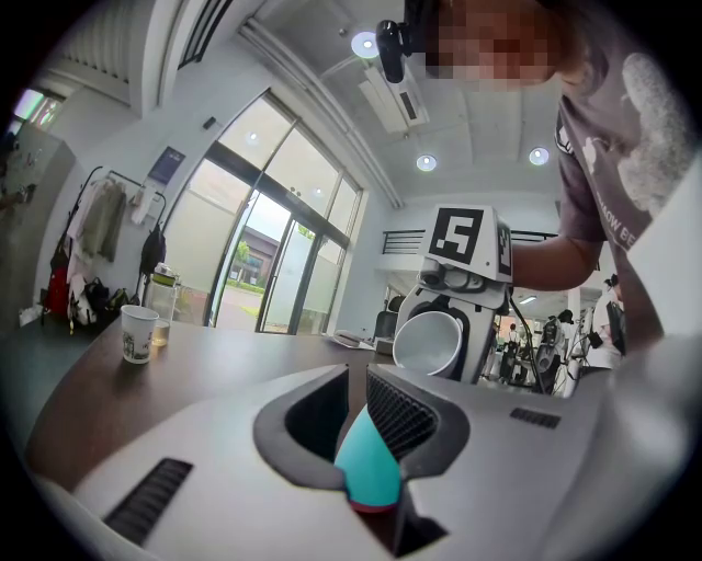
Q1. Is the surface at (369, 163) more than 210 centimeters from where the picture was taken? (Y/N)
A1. Y

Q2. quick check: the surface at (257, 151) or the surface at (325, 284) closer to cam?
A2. Of the surface at (257, 151) and the surface at (325, 284), the one in front from the camera's view is the surface at (257, 151).

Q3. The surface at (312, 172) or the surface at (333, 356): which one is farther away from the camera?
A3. Depth comparison of the surface at (312, 172) and the surface at (333, 356): the farther is the surface at (312, 172).

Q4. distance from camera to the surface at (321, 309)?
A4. From the lens, the surface at (321, 309) is about 368 centimeters away.

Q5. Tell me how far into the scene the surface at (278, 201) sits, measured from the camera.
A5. Looking through the camera, the surface at (278, 201) is about 260 centimeters away.

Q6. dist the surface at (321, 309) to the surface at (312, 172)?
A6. Going straight from the surface at (321, 309) to the surface at (312, 172) covers 300 centimeters.

